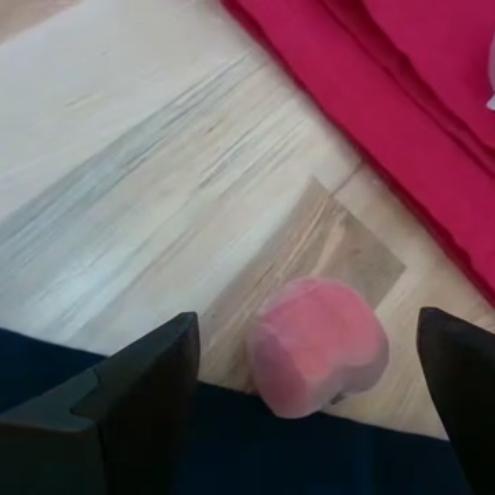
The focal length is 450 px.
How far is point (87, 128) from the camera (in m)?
0.125
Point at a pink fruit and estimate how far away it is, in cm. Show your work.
Position in the image: (318, 345)
Edges: (248, 370), (376, 315)
Apparent size = √((376 − 248)² + (370 − 315)²) = 139 px
Physical size ≈ 3.5 cm
Distance from the camera = focal length × physical size ÷ apparent size = 450 × 3.5 ÷ 139 = 11.3 cm
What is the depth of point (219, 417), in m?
0.110
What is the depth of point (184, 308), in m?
0.117
